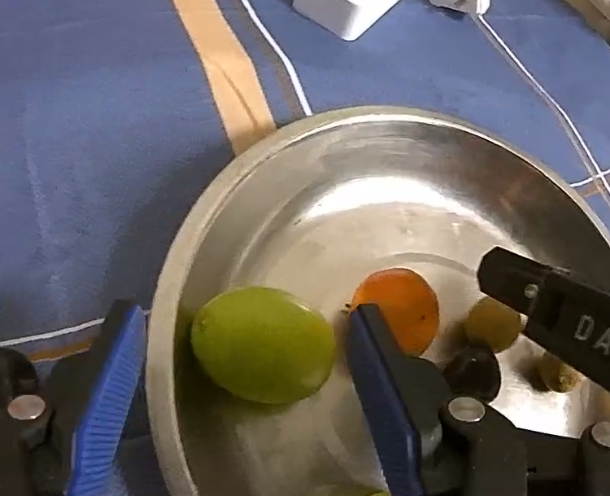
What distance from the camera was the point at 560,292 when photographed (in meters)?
0.11

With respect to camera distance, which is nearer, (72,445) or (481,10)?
(72,445)

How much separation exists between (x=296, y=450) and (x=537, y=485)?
0.12 meters

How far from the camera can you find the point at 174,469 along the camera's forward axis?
132mm

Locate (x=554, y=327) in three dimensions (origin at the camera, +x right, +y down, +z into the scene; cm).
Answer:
(5.8, 2.0, 10.5)

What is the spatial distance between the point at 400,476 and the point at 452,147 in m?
0.19

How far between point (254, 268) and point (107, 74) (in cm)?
12.4

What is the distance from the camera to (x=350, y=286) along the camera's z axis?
21.2 centimetres

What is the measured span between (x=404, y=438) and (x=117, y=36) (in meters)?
0.24

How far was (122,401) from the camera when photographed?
0.289ft

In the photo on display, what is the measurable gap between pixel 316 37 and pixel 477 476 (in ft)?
0.89

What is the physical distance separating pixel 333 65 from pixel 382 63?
0.04 m

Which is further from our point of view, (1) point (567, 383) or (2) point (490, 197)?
(2) point (490, 197)

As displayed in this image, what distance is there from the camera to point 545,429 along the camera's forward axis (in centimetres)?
20.6

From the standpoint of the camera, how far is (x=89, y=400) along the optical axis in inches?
2.96

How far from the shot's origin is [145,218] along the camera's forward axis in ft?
0.64

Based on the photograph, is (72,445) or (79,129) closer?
(72,445)

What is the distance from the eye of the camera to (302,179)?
8.24 inches

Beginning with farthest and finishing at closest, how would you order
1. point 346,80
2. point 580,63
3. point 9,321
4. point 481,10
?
point 580,63
point 481,10
point 346,80
point 9,321

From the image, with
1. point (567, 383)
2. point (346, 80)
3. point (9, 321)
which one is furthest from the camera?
point (346, 80)

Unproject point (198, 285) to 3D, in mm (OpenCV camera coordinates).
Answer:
(-36, 13, 168)

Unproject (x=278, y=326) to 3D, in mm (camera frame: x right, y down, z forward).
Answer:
(-8, 25, 157)

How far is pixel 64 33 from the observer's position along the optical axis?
0.750 ft
